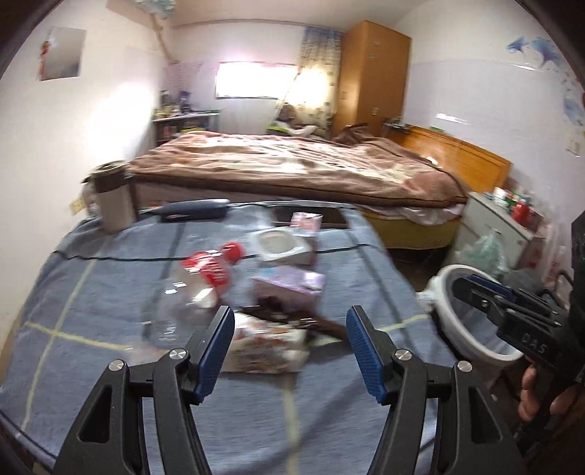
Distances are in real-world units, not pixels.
The spot at (210, 147) and the spot at (284, 222) sit about 1.093 meters from each other.
As far as I can tell, the spot at (426, 197) is 0.904 meters from the camera.
The camera's distance to the spot at (249, 387) is greater than its distance to the spot at (321, 432) by 0.036 meters.
